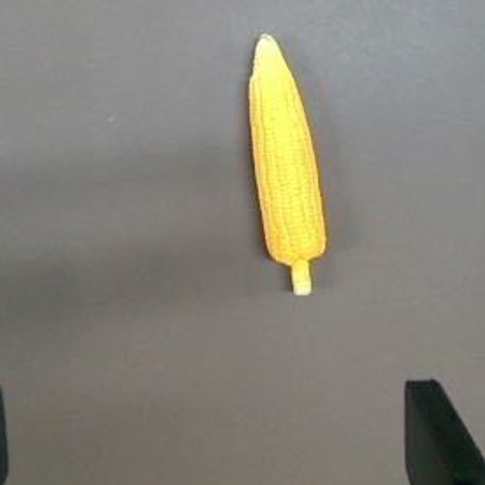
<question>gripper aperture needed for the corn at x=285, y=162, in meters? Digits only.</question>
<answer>0.046</answer>
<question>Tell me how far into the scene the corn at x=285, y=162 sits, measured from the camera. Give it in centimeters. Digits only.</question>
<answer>52.0</answer>
